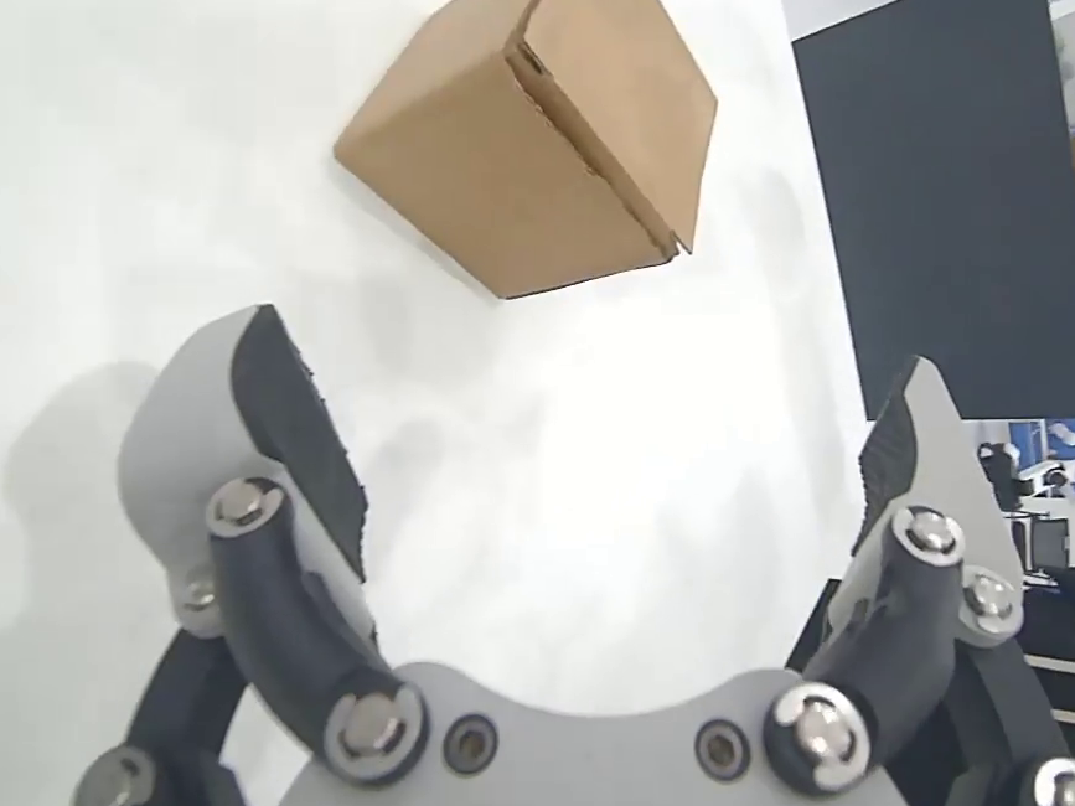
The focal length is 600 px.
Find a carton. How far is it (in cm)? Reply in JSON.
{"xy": [538, 118], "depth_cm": 15.3}
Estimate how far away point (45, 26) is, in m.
0.135
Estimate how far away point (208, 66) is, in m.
0.164
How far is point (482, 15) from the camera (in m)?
0.168
